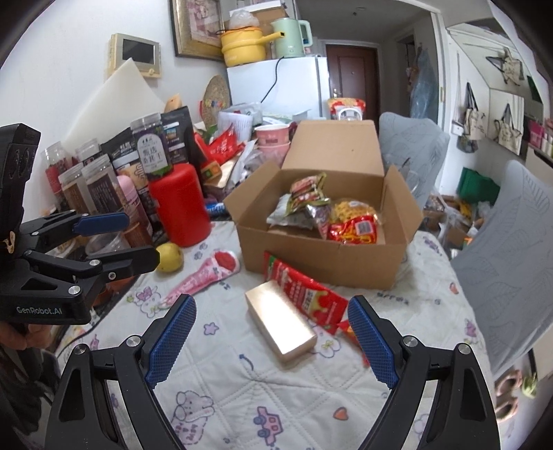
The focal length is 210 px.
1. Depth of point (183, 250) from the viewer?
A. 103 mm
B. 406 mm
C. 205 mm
B
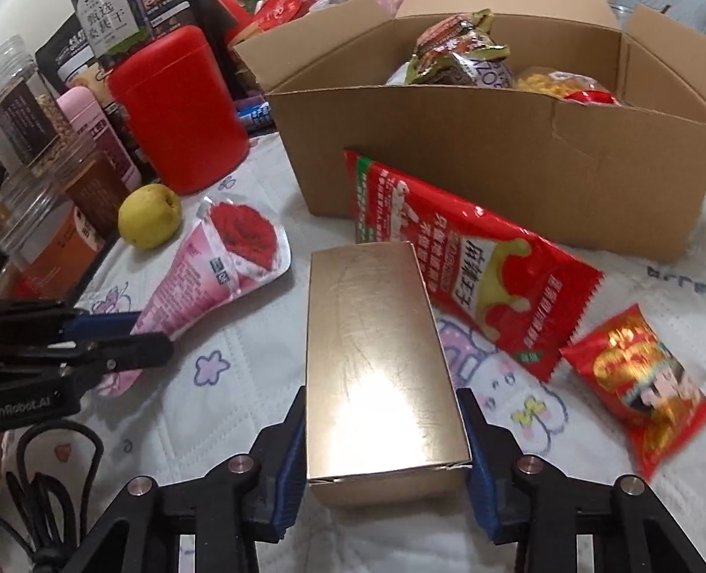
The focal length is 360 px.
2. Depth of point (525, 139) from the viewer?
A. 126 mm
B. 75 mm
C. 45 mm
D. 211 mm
A
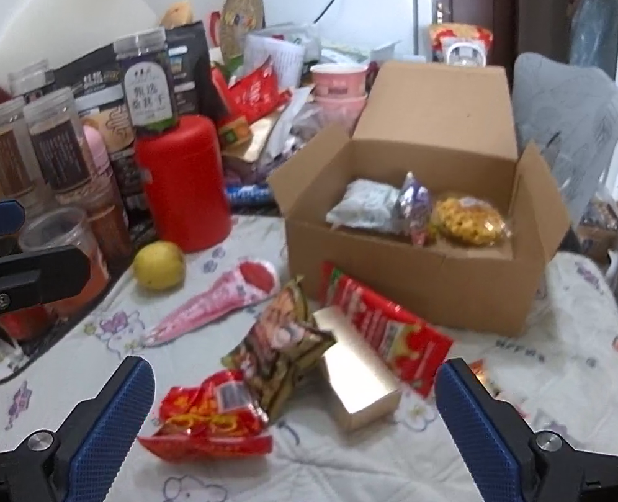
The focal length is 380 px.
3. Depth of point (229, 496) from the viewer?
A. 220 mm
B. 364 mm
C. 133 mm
A
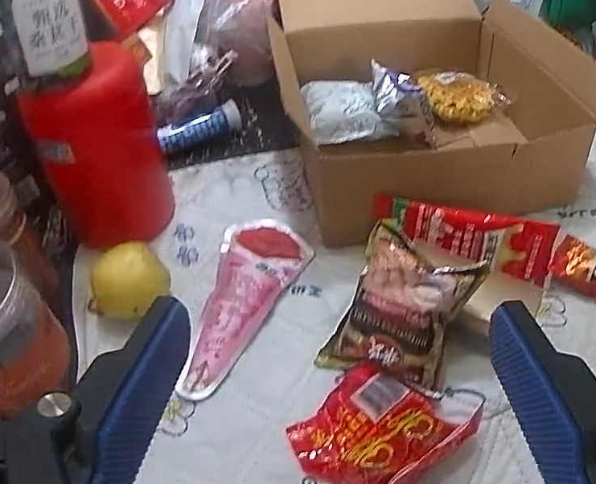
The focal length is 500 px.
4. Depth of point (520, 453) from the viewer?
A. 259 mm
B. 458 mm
A
